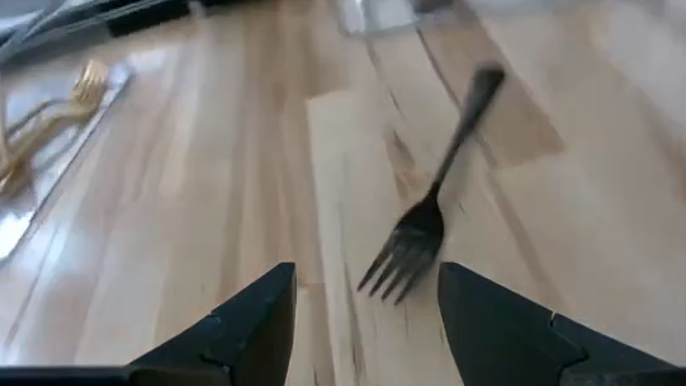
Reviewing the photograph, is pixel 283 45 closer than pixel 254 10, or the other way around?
pixel 283 45

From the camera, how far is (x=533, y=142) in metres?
0.220

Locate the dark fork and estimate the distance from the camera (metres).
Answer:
(427, 216), 0.204 metres

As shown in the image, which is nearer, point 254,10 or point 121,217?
point 121,217

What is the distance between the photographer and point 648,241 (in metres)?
0.171

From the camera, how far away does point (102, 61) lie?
1.203 feet

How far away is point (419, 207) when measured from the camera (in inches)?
8.23

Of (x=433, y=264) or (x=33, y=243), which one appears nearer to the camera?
(x=433, y=264)

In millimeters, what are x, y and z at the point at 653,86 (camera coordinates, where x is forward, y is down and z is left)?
(225, -57, -167)

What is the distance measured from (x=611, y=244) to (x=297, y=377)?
144mm

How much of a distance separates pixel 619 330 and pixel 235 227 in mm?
185

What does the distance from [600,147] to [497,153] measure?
0.158ft

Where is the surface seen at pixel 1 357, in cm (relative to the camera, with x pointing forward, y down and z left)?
(21.0, 8.8, 18.3)

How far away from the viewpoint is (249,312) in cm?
7.3

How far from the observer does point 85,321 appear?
21.2cm

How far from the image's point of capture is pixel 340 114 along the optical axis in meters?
0.272

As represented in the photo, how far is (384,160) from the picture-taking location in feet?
0.775

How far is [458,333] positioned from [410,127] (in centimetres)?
17.2
